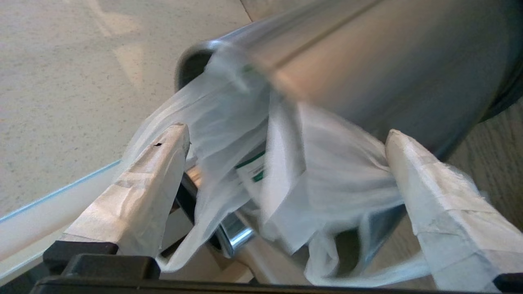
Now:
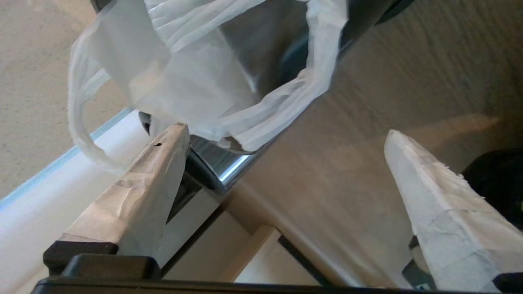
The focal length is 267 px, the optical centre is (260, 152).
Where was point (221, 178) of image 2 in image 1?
[232, 242]
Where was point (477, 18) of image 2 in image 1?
out of view
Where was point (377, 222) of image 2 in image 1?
out of view
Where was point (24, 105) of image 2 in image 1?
[44, 124]
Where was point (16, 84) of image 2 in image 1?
[42, 101]
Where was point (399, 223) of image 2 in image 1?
out of view
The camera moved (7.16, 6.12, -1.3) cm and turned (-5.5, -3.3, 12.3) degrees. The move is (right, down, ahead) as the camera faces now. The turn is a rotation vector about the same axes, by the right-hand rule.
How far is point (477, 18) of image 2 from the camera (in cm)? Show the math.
Match in image 1: out of view, so can't triangulate
Estimated depth ≈ 33.4 cm
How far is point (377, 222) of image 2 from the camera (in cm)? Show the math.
Match in image 1: out of view, so can't triangulate
Estimated depth ≈ 87.0 cm
